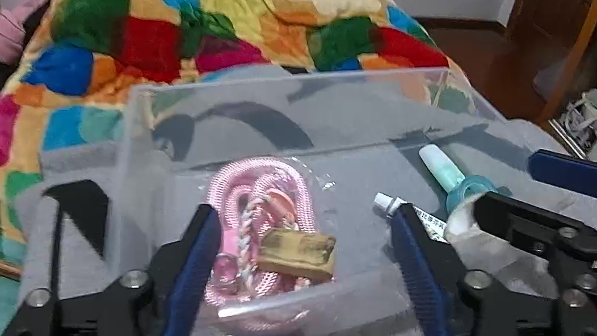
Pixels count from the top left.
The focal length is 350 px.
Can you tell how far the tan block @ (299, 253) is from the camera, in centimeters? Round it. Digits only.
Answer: 17
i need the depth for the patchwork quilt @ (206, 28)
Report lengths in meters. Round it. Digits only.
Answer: 0.67
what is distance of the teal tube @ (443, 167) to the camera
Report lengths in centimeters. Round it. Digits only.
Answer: 27
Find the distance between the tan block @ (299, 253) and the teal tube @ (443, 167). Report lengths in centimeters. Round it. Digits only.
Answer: 15
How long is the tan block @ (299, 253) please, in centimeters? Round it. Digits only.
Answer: 4
